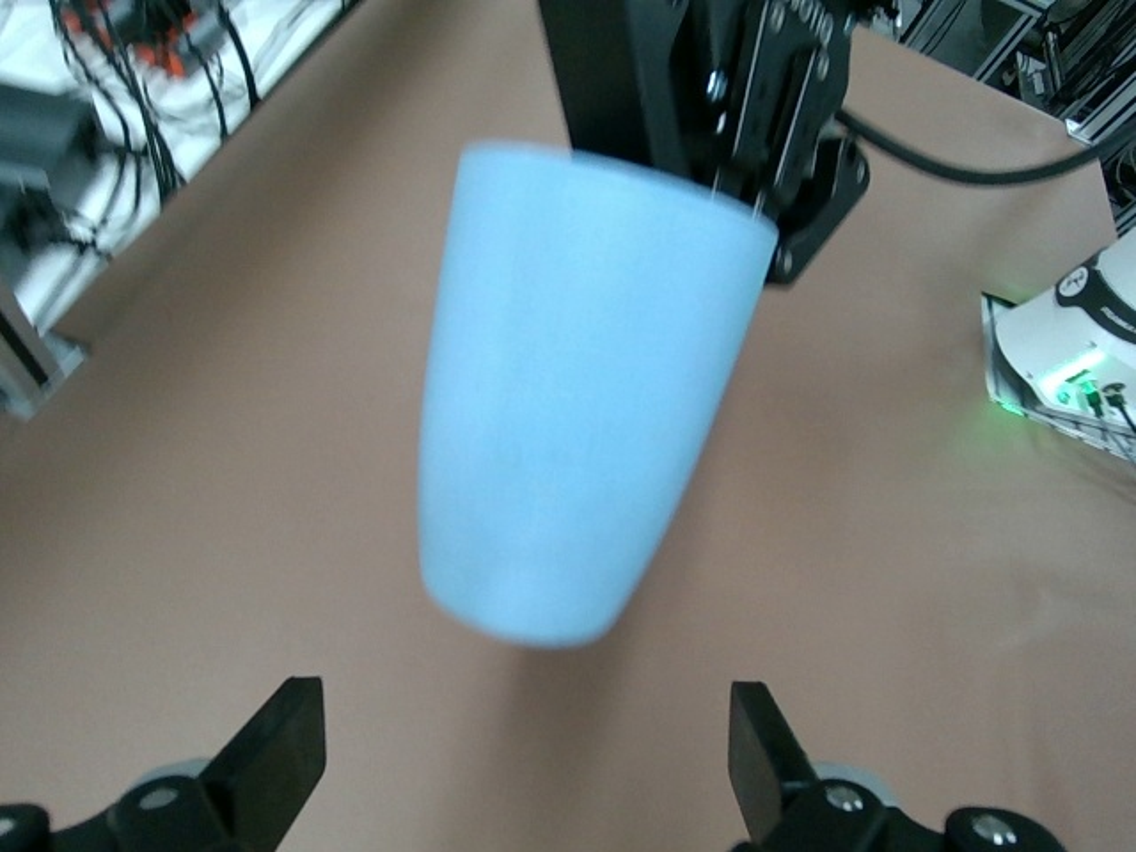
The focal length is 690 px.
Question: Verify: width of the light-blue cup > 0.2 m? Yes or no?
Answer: no

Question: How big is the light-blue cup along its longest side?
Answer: about 0.152 m

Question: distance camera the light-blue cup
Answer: about 0.192 m

